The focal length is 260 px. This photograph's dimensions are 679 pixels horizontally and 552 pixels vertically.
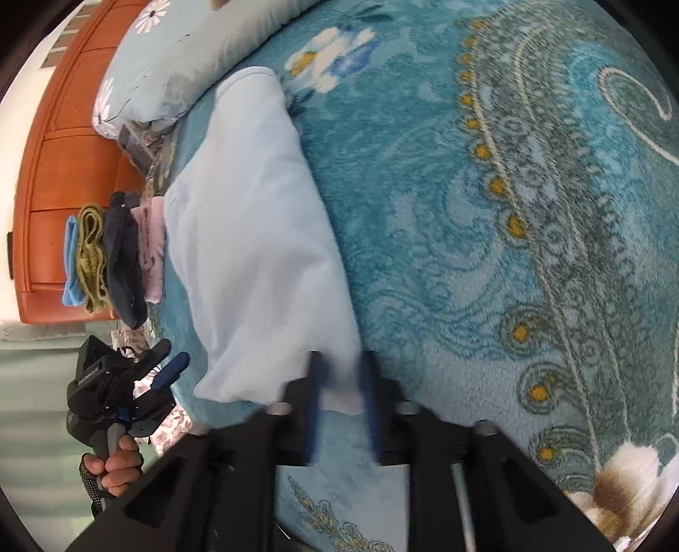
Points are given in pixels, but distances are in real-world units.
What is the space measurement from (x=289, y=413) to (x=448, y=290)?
0.077 meters

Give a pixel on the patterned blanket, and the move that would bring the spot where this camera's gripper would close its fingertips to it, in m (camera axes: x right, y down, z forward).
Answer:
[487,212], offset (0.058, -0.068, -0.042)

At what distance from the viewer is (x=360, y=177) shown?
0.413ft

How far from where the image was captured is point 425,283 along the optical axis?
10.8 cm

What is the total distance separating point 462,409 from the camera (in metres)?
0.098

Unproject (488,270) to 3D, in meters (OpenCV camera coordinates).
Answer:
(0.059, -0.009, 0.090)

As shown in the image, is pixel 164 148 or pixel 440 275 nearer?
pixel 440 275

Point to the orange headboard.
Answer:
(63, 169)

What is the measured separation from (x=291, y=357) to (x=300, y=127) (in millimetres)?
152

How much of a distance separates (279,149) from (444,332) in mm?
131

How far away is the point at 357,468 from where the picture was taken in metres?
0.140

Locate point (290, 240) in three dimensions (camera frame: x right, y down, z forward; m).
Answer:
(-0.024, -0.026, 0.127)

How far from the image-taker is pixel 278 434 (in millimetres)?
72

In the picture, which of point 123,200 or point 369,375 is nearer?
point 369,375

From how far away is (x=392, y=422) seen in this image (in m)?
0.076

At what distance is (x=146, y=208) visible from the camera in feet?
1.308

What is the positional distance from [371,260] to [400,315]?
1.19 inches

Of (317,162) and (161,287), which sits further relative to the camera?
(161,287)

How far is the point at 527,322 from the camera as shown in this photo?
8.0 centimetres
